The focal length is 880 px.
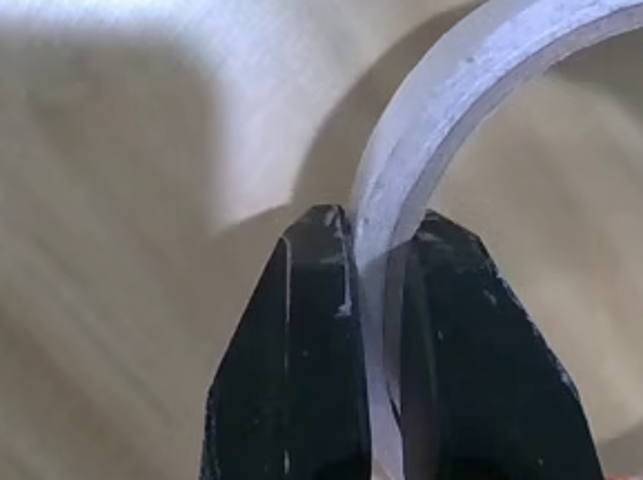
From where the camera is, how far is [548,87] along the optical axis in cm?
14.2

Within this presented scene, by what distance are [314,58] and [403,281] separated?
40 mm

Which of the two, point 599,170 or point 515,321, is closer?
point 515,321

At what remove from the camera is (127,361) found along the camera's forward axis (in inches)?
5.01

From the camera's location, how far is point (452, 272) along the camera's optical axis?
0.340ft

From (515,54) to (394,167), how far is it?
1.9 cm

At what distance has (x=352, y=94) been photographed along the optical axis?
133 millimetres

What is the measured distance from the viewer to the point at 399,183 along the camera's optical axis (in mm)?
107

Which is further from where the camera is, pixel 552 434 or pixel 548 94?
pixel 548 94

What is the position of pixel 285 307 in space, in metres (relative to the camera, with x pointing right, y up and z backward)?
(-0.004, -0.007, -0.098)

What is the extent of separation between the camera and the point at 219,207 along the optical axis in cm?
12.9

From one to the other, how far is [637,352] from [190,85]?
88mm

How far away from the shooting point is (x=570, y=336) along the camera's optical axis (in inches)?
5.85

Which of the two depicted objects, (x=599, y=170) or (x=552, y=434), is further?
(x=599, y=170)

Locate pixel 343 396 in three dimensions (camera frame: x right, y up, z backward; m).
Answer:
(0.002, -0.015, -0.085)

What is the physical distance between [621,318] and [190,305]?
0.07 m

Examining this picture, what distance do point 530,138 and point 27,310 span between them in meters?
0.08

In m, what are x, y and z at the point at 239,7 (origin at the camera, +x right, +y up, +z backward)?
(-0.012, 0.034, -0.126)

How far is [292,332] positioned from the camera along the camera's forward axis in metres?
0.09

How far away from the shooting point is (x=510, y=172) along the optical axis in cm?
14.2
